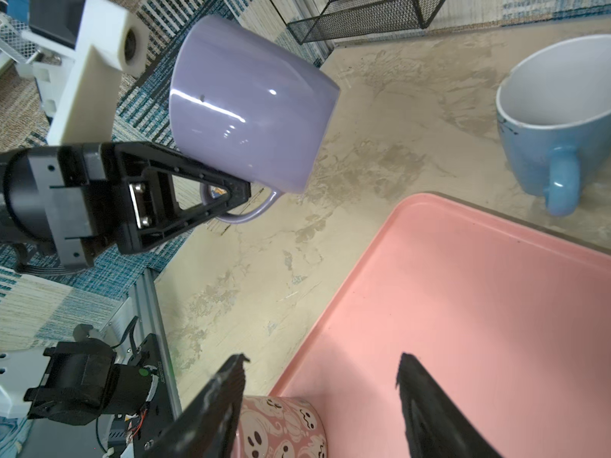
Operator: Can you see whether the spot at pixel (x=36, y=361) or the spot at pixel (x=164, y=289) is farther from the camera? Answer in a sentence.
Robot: In this photo, of the spot at pixel (x=36, y=361) and the spot at pixel (x=164, y=289), the more distant one is the spot at pixel (x=164, y=289).
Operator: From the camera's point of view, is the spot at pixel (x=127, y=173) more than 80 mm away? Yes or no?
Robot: yes
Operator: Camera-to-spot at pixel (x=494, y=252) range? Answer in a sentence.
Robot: The distance between the camera and the spot at pixel (x=494, y=252) comes out to 237 mm.
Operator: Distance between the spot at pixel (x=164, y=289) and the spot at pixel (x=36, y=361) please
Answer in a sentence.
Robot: As the crow flies, the spot at pixel (x=164, y=289) to the spot at pixel (x=36, y=361) is 248 mm.
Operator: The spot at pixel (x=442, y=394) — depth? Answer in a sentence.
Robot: The spot at pixel (x=442, y=394) is at a depth of 71 mm.
